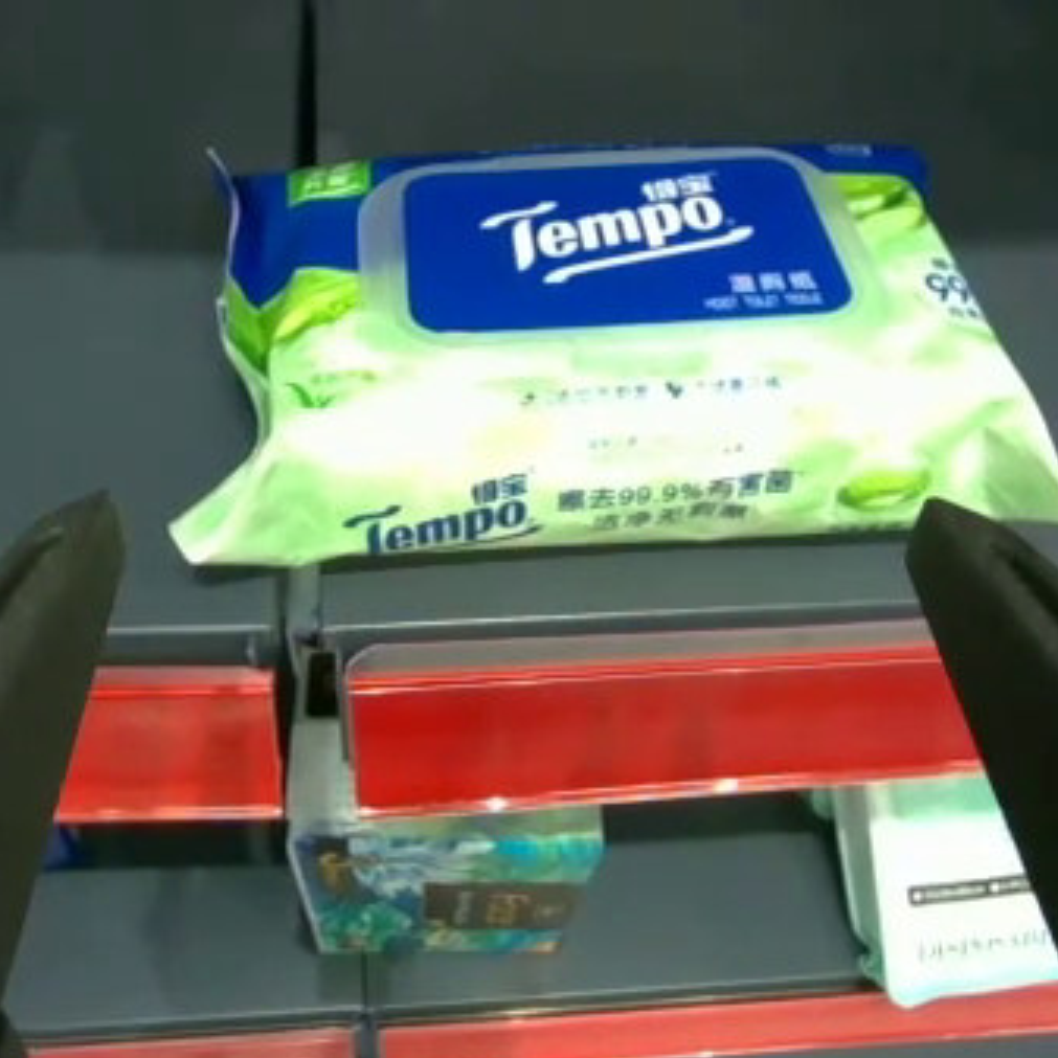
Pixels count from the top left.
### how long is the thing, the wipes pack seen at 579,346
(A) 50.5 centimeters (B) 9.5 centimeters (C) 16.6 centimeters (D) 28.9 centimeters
(C)

